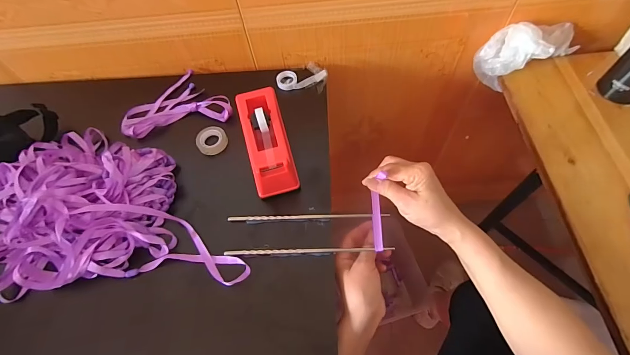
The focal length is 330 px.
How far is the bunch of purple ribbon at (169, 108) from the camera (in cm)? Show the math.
Edges: (120, 125), (230, 102)
Physical span ≈ 19.0 cm
Apparent span = √((230 − 120)² + (125 − 102)²) = 112 px
Distance from the camera = focal length × physical span / apparent span = 330 × 19.0 / 112 = 56.0 cm
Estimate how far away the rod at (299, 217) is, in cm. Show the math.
Edges: (226, 219), (372, 215)
Physical span ≈ 20.3 cm
Apparent span = √((372 − 226)² + (219 − 215)²) = 146 px
Distance from the camera = focal length × physical span / apparent span = 330 × 20.3 / 146 = 45.9 cm
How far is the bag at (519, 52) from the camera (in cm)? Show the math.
Edges: (476, 75), (572, 23)
Physical span ≈ 19.8 cm
Apparent span = √((572 − 476)² + (75 − 23)²) = 109 px
Distance from the camera = focal length × physical span / apparent span = 330 × 19.8 / 109 = 59.9 cm
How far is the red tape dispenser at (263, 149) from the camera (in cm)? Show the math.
Edges: (253, 90), (280, 194)
Physical span ≈ 15.9 cm
Apparent span = √((280 − 253)² + (194 − 90)²) = 107 px
Distance from the camera = focal length × physical span / apparent span = 330 × 15.9 / 107 = 49.0 cm
